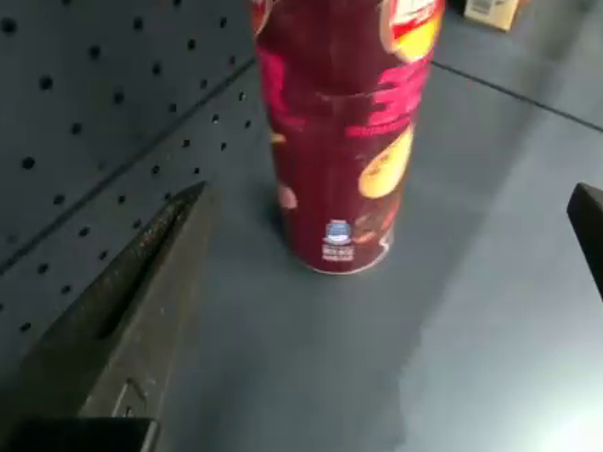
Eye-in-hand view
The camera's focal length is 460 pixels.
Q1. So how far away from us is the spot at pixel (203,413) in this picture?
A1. Approx. 21.4 cm.

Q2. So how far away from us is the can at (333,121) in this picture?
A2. Approx. 17.0 cm.

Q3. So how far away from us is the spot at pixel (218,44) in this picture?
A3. Approx. 25.9 cm.

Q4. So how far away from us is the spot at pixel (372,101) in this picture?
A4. Approx. 16.4 cm.

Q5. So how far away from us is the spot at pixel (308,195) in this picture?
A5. Approx. 20.9 cm.

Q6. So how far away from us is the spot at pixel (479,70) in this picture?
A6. Approx. 34.4 cm.

